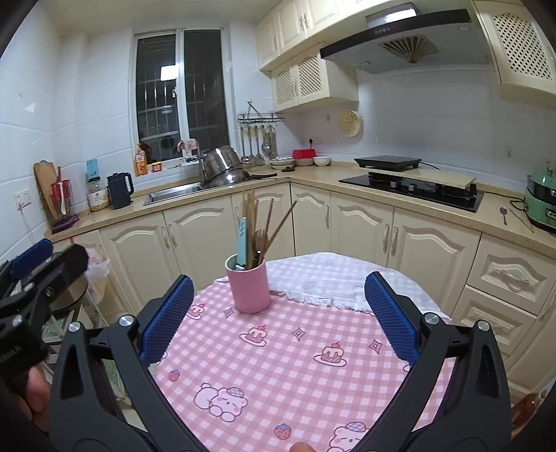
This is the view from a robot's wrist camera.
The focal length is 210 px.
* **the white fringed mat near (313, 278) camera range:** 20.0 inches.
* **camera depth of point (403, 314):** 2.8 inches.
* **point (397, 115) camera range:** 46.1 inches.
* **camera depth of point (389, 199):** 32.3 inches.
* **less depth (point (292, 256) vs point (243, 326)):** Point (243, 326).
